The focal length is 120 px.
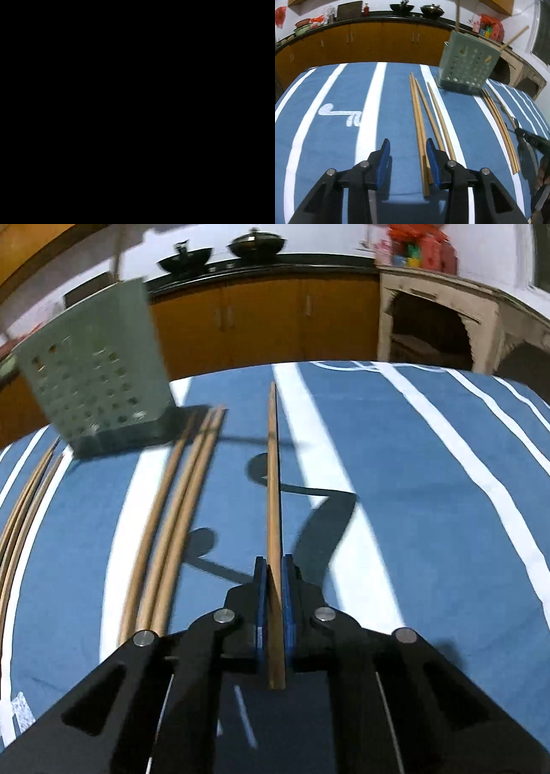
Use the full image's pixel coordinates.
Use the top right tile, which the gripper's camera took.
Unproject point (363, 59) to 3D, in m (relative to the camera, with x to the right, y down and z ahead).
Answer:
(-0.603, -0.652, 1.263)

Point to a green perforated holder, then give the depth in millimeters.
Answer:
(465, 67), 235 millimeters

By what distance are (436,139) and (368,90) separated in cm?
16.9

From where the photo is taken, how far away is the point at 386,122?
188 millimetres

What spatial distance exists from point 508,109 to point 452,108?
0.780 ft

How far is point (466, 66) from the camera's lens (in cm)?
23.3

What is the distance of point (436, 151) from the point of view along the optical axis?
0.093m

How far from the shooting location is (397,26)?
102.1cm

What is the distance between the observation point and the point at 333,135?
15.2 centimetres

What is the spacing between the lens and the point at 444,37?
114.7cm

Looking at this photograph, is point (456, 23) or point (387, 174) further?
point (456, 23)

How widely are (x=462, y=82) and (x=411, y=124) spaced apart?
6.95 inches

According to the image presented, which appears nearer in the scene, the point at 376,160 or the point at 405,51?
the point at 376,160

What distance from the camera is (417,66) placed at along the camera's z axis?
0.351 meters

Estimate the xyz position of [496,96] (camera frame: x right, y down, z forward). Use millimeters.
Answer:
(291, -54, 323)

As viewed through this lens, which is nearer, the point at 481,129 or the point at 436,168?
the point at 436,168

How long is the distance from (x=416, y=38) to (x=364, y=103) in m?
1.261

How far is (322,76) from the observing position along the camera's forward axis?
0.257 metres
